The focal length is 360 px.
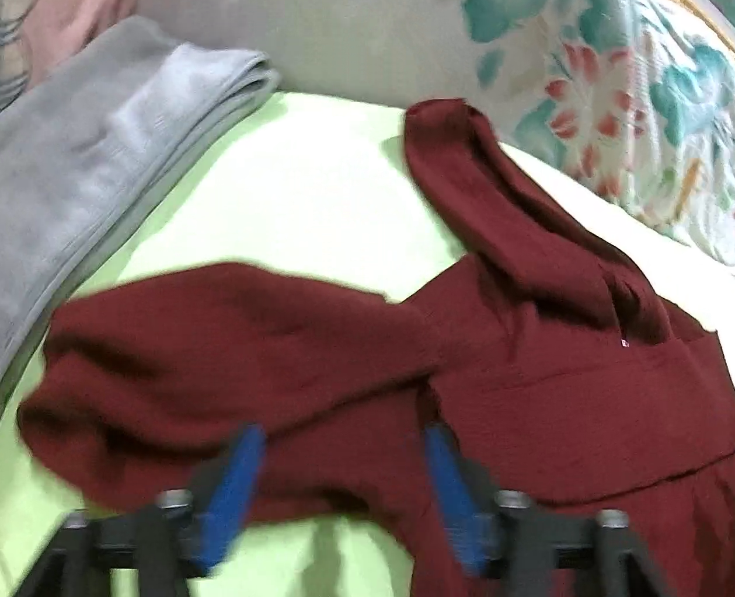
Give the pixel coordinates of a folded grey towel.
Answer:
(18, 223)

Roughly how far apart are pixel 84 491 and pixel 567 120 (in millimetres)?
581

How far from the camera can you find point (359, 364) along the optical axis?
17.7 cm

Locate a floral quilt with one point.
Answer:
(613, 71)

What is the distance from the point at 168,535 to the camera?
5.5 centimetres

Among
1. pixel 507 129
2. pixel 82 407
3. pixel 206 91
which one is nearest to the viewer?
pixel 82 407

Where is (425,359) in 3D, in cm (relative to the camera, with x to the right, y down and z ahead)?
(3.1, 3.2, 18.8)

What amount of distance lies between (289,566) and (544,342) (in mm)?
204

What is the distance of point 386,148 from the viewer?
0.35 metres

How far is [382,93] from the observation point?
0.41 meters

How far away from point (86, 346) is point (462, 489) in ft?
0.57

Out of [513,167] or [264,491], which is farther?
[513,167]

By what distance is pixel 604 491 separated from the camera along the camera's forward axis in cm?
16.1

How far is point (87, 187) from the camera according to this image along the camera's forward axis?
20.7 centimetres

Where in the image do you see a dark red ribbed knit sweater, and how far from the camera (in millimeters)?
(555, 387), 203 millimeters

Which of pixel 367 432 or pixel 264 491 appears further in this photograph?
pixel 367 432

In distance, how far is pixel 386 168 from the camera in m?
0.33

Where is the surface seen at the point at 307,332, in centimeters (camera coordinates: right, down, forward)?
(-3.0, 1.7, 18.2)

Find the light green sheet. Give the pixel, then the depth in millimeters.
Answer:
[292,194], 286 millimeters

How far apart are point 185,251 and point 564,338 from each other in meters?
0.28

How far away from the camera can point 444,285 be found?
0.787 feet
